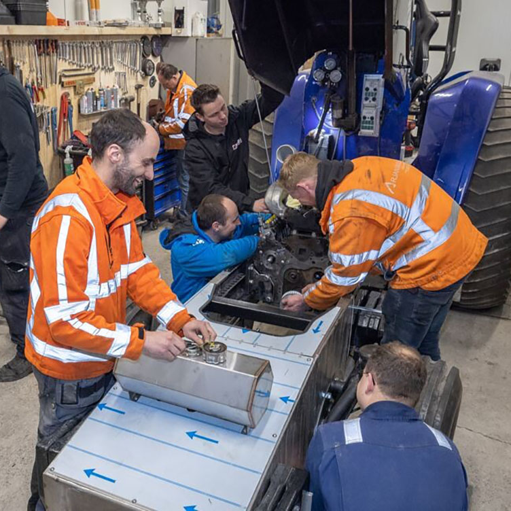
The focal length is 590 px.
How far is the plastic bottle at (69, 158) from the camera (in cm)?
456.2
